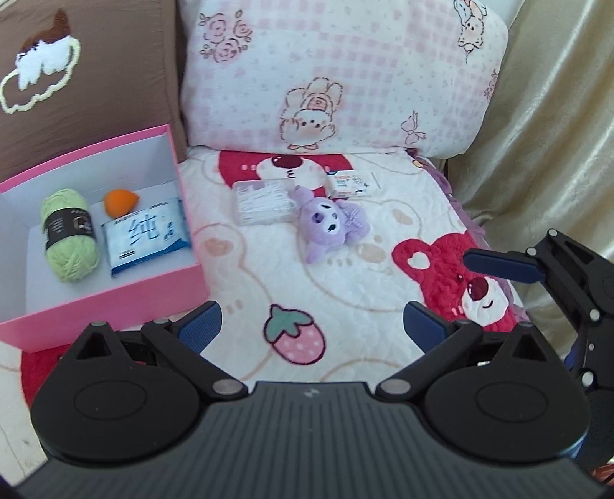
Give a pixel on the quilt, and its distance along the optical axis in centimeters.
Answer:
(345, 292), 36.8 centimeters

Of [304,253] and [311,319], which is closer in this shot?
[311,319]

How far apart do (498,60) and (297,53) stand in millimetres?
444

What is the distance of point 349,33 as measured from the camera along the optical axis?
34.3 cm

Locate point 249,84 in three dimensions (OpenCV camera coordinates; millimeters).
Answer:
(-85, -217, 361)

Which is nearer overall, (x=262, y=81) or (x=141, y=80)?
(x=141, y=80)

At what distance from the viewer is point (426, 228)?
1.495 ft

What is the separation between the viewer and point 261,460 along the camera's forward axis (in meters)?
0.039

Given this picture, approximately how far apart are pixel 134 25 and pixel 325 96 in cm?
30.6

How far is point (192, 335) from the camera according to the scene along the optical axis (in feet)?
0.347

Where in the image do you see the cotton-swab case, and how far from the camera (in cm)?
[263, 202], 38.6 cm

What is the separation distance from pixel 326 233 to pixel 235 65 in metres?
0.264

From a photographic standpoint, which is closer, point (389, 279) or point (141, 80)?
point (141, 80)

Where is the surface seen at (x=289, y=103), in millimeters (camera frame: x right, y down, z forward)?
(-30, -204, 404)

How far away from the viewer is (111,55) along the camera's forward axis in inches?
9.25

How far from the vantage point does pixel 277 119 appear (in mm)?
422

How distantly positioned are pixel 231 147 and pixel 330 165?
0.568 feet

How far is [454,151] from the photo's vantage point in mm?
609

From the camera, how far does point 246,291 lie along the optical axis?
13.47 inches
